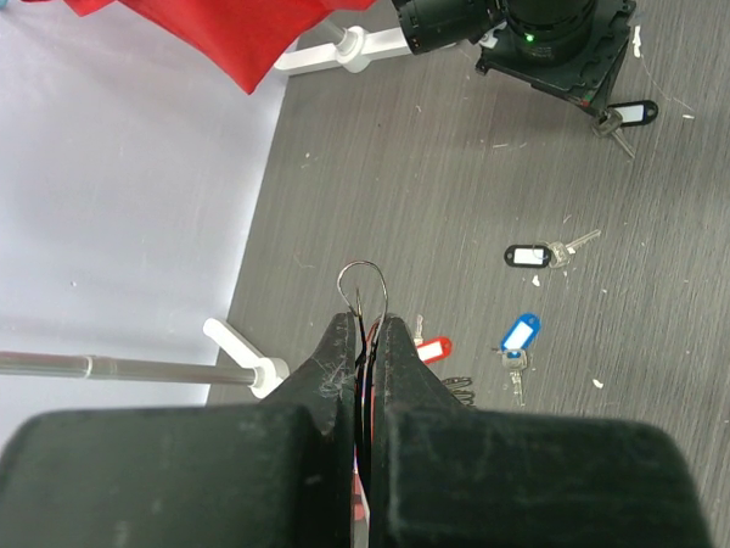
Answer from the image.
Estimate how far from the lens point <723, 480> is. 33.4 cm
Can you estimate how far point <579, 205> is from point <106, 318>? 64.6 cm
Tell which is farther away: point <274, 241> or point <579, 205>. point <274, 241>
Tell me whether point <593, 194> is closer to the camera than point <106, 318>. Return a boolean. true
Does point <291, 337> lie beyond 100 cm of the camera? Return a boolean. false
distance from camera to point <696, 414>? 35.0 cm
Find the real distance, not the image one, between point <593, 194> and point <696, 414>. 19.8 cm
